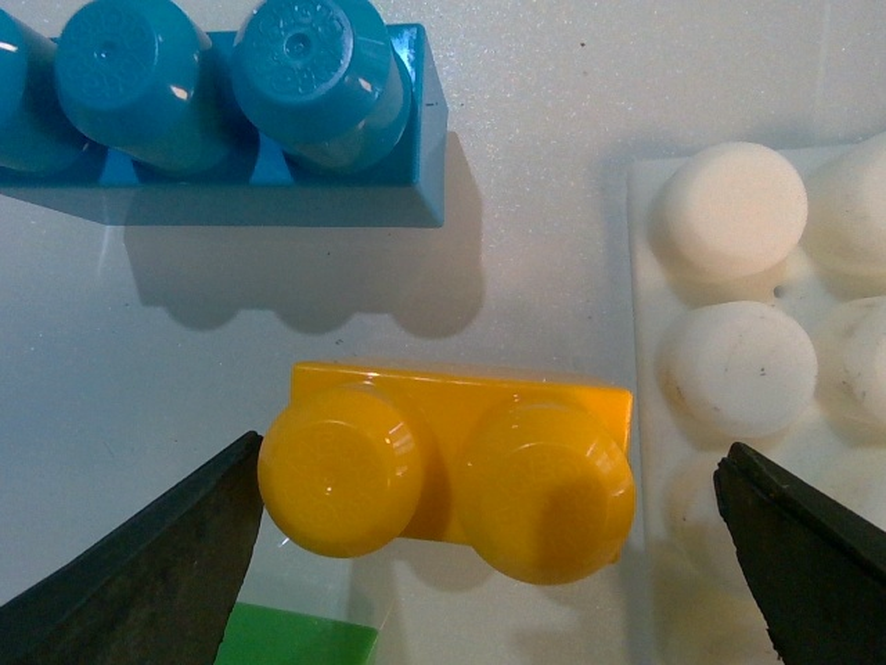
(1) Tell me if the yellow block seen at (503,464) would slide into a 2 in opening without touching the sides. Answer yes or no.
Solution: yes
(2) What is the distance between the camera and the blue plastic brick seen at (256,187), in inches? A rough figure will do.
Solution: The depth is 4 in.
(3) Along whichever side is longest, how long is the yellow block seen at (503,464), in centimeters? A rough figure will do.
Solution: Looks like 6 cm.
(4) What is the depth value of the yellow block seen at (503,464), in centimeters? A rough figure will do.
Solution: Estimated at 8 cm.
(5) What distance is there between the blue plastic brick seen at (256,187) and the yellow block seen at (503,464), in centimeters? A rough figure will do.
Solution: Somewhere around 7 cm.
